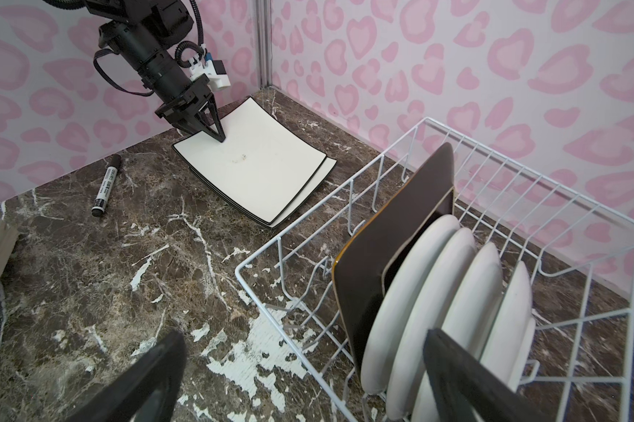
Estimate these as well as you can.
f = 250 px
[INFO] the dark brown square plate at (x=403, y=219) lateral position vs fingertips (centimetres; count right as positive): 8.6
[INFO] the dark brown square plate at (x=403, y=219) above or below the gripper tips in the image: above
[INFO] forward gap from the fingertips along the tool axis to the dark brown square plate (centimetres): 11.7
